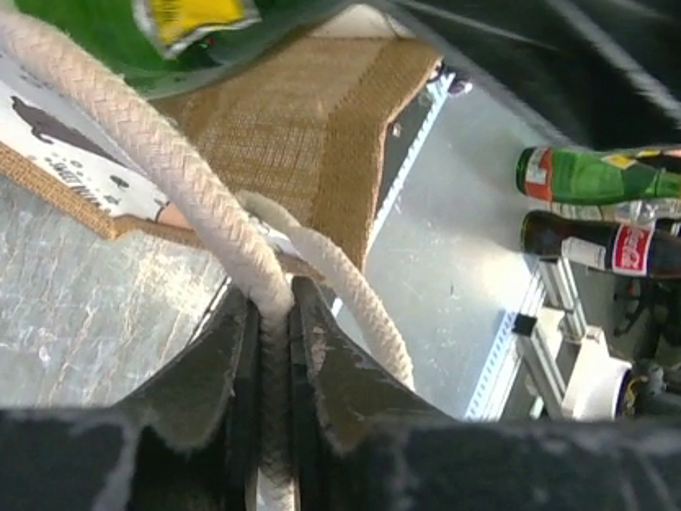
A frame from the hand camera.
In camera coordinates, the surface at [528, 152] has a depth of 769 mm.
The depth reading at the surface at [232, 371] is 90 mm.
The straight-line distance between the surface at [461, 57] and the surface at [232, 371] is 62 mm.
